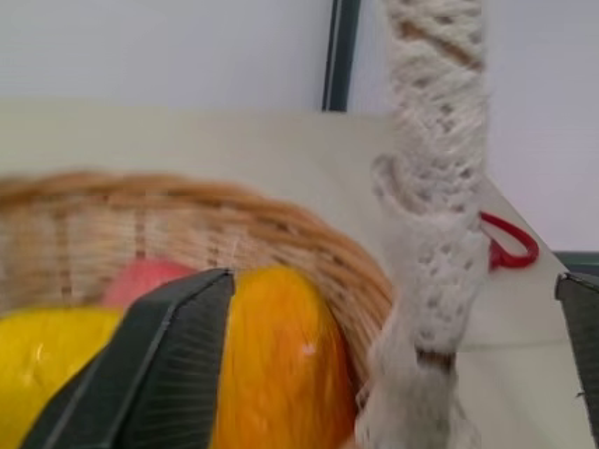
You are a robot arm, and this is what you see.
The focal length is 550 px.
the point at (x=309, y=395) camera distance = 17 centimetres
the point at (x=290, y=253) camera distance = 22 centimetres
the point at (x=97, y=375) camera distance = 7 centimetres
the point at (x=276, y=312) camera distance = 19 centimetres
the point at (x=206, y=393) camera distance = 9 centimetres
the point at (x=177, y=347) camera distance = 7 centimetres
